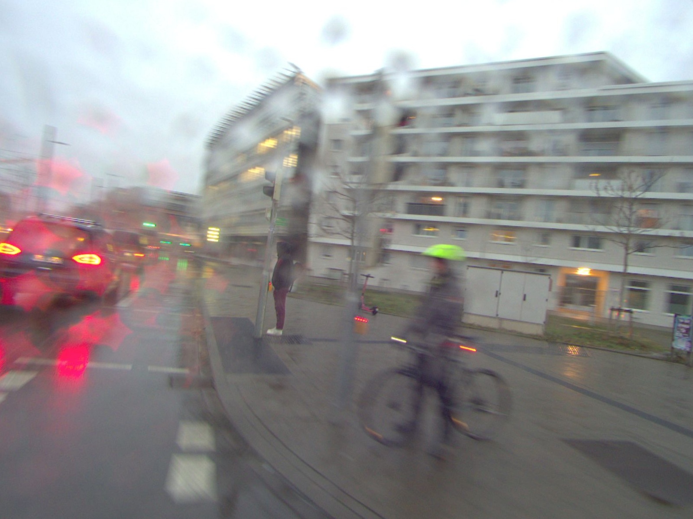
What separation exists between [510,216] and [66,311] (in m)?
35.5

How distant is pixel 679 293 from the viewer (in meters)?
32.3

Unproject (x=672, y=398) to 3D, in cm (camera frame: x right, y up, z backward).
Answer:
(530, -218, -669)

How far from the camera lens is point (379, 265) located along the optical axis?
4.26 metres

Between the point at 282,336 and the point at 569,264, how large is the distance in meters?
33.4

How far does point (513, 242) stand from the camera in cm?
3791

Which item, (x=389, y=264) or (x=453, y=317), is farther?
(x=389, y=264)

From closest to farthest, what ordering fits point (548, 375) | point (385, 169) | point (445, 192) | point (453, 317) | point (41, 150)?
point (453, 317) < point (385, 169) < point (548, 375) < point (41, 150) < point (445, 192)

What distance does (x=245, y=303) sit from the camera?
1361cm

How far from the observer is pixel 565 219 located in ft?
117

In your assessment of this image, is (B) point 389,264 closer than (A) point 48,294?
Yes

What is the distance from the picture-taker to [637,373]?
8626 millimetres

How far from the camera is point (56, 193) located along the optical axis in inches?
327

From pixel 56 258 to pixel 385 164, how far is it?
7.34 metres

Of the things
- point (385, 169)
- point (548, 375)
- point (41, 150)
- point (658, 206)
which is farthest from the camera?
point (658, 206)

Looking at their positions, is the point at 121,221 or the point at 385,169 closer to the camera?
the point at 385,169

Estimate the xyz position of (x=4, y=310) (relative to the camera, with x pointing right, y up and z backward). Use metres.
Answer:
(-6.15, -0.90, -7.92)

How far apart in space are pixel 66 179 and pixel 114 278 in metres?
1.98

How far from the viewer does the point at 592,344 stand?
40.9ft

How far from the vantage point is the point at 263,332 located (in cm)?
830

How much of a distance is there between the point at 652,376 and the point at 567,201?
1221 inches

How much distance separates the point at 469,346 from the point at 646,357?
32.7 ft

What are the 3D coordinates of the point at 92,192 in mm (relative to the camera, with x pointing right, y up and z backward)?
(-4946, 1255, -8565)
